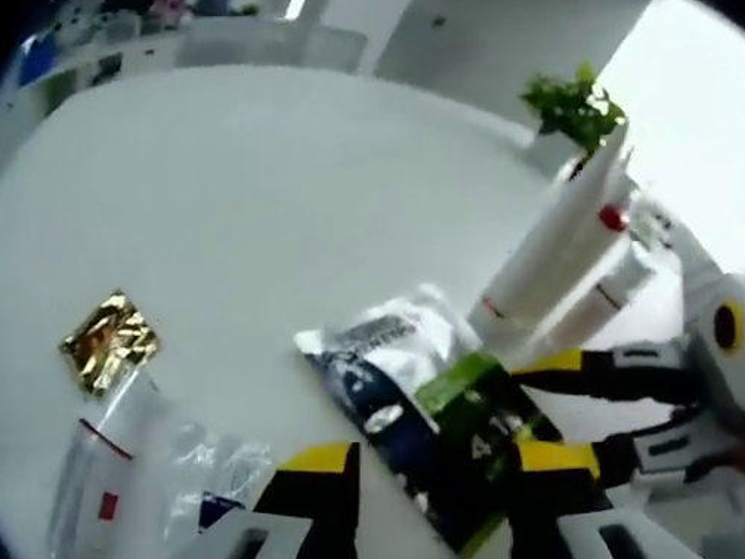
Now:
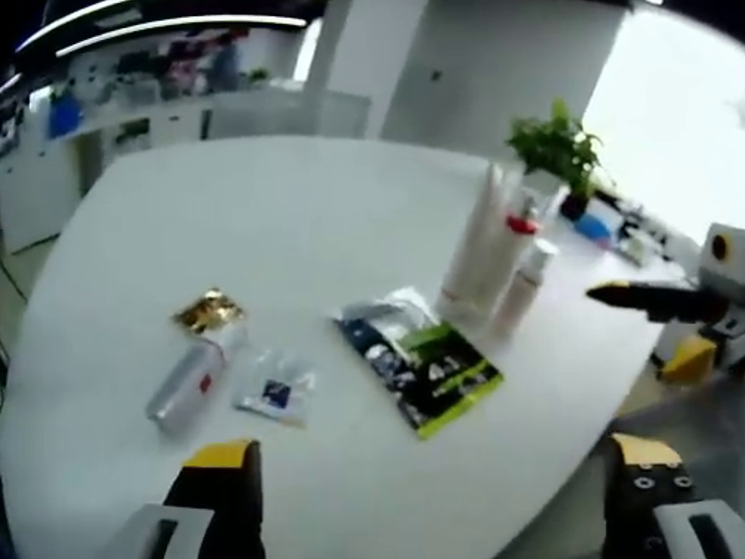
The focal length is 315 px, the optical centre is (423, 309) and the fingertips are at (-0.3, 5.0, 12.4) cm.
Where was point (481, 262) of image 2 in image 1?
[551, 270]
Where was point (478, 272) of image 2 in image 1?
[542, 282]
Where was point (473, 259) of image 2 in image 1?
[544, 267]
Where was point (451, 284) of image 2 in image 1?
[502, 296]
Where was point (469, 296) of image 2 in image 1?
[523, 313]
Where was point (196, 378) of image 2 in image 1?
[92, 499]
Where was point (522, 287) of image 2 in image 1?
[599, 307]
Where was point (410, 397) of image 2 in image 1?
[441, 497]
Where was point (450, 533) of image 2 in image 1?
out of view
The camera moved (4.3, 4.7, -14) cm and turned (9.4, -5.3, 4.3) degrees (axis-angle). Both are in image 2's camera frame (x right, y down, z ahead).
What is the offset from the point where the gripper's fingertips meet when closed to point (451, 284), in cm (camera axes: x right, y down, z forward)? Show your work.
Match in image 1: (502, 296)
Lens distortion: small
Without the rotation = (502, 296) rotated by (-9.4, 5.3, -4.3) degrees = (535, 341)
Disparity in x = 535 - 451 = 84 px
Pixels from centre = 535 - 423 = 112 px
Depth = (focal length * move right - pixels from centre * move ahead) / disparity = (315 * 4.3 - 112 * (-14)) / 84 = (1354.5 - (-1568)) / 84 = 2922.5 / 84 = 34.8 cm
Right of the camera = (x - centre x) * depth / focal length = (451 - 423) * 34.8 / 315 = 3.1 cm
Down from the camera = (y - centre y) * depth / focal length = (284 - 309) * 34.8 / 315 = -2.8 cm
Offset = (right, down, depth) - fingertips = (3.1, -2.8, 34.8) - (-0.3, 5.0, 12.4) = (3.4, -7.8, 22.4) cm
Between the fingers? no
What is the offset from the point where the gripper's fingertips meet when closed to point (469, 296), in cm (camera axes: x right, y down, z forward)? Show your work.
Match in image 1: (523, 313)
Lens distortion: small
Without the rotation = (523, 313) rotated by (-9.4, 5.3, -4.3) degrees = (560, 357)
Disparity in x = 560 - 469 = 91 px
Pixels from centre = 560 - 423 = 137 px
Depth = (focal length * move right - pixels from centre * move ahead) / disparity = (315 * 4.3 - 137 * (-14)) / 91 = (1354.5 - (-1918)) / 91 = 3272.5 / 91 = 36.0 cm
Right of the camera = (x - centre x) * depth / focal length = (469 - 423) * 36.0 / 315 = 5.3 cm
Down from the camera = (y - centre y) * depth / focal length = (296 - 309) * 36.0 / 315 = -1.5 cm
Offset = (right, down, depth) - fingertips = (5.3, -1.5, 36.0) - (-0.3, 5.0, 12.4) = (5.6, -6.5, 23.6) cm
Between the fingers? no
